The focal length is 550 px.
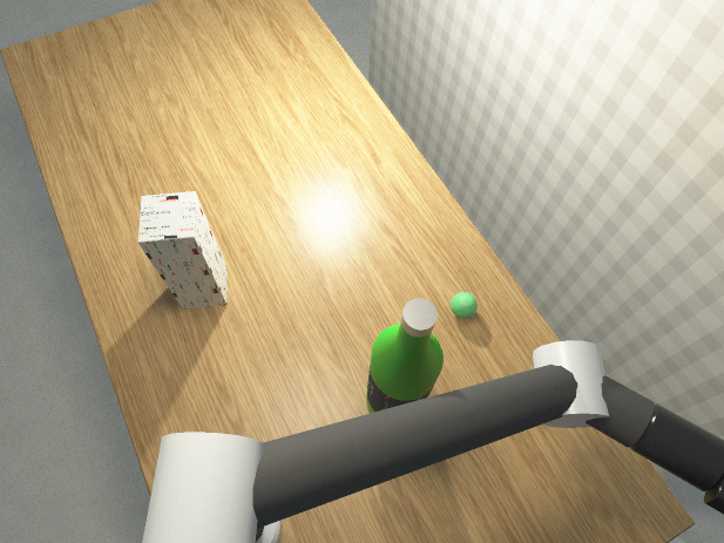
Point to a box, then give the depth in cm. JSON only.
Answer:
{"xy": [183, 249], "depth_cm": 64.6}

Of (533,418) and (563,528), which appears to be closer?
(533,418)

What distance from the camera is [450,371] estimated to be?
76.1cm

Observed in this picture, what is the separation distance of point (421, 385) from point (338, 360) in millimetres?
230

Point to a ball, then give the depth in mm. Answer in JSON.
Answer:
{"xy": [464, 305], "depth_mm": 768}

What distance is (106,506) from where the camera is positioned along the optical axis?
1.293m

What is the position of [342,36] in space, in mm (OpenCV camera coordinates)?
(-75, -882, 2049)

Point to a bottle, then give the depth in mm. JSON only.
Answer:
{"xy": [405, 359], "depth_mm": 528}

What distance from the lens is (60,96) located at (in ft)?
3.209

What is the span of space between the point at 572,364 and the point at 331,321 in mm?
365

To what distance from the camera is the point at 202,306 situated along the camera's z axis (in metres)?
0.793

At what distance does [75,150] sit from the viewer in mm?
923

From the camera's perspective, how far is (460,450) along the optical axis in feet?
1.407

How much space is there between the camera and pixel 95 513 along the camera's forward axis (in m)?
1.285

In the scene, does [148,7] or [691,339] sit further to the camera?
[148,7]

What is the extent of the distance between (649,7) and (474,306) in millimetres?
448

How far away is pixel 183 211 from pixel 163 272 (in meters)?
0.097

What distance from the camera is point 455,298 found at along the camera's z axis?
2.550ft

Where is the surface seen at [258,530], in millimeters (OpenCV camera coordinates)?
(-114, 287, 602)

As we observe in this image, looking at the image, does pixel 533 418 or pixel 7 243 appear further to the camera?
pixel 7 243
